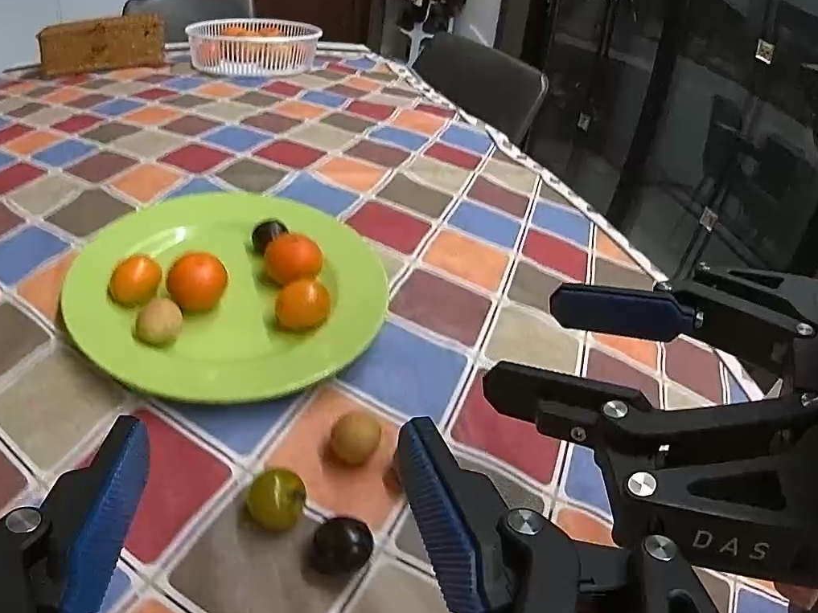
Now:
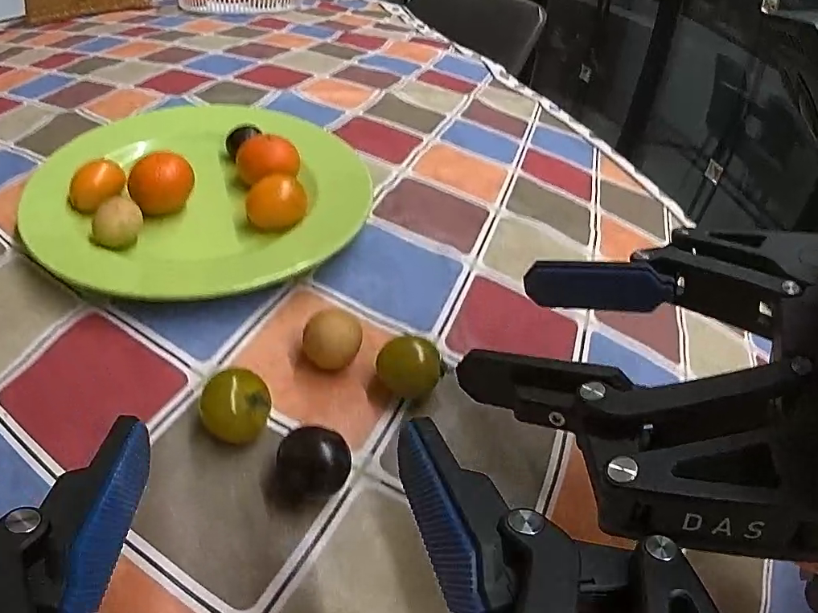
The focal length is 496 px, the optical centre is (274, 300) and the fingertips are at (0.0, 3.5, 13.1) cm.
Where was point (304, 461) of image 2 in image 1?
[336, 544]
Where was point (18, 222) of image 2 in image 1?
[62, 311]
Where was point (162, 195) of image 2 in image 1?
[199, 296]
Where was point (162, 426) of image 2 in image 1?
[213, 514]
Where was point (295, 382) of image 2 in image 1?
[324, 476]
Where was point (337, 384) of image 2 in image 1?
[360, 477]
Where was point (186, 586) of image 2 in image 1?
out of view
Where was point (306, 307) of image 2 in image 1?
[331, 406]
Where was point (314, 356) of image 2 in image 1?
[341, 453]
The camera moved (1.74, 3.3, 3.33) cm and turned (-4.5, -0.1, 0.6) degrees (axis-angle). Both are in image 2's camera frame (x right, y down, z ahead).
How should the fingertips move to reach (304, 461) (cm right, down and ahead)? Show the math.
Match in image 1: (336, 544)
Lens distortion: too large to triangulate
Depth ≈ 16.3 cm
Right of the camera ≈ 1.0 cm
Down from the camera ≈ 5.5 cm
From the fingertips = (right, down, depth) - fingertips = (1.0, 5.5, 16.3) - (0.0, 3.5, 13.1) = (1.0, 2.0, 3.2) cm
Would the fingertips close on that exact spot? no
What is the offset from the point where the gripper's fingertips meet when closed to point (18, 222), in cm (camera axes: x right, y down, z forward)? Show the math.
Match in image 1: (62, 311)
Lens distortion: too large to triangulate
Depth ≈ 25.8 cm
Right of the camera ≈ -14.8 cm
Down from the camera ≈ -4.5 cm
From the fingertips = (right, down, depth) - fingertips = (-14.8, -4.5, 25.8) - (0.0, 3.5, 13.1) = (-14.8, -8.0, 12.7) cm
Would the fingertips close on that exact spot? no
